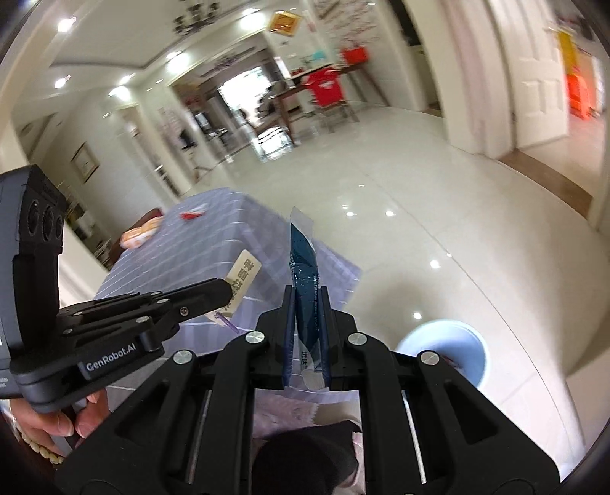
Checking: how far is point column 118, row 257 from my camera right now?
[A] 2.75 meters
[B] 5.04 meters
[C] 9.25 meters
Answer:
[A] 2.75 meters
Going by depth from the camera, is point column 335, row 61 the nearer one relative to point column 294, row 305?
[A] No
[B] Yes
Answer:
[A] No
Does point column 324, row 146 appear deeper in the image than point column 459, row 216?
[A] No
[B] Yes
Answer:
[B] Yes
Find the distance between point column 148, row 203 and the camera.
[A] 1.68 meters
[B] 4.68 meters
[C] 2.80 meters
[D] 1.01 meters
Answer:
[C] 2.80 meters
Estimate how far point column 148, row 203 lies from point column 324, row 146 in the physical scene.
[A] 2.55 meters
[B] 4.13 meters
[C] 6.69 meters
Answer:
[A] 2.55 meters
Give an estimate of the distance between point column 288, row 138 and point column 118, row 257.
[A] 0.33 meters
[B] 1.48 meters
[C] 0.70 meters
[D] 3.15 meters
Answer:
[D] 3.15 meters
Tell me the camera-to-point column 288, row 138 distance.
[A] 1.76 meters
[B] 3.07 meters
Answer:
[B] 3.07 meters
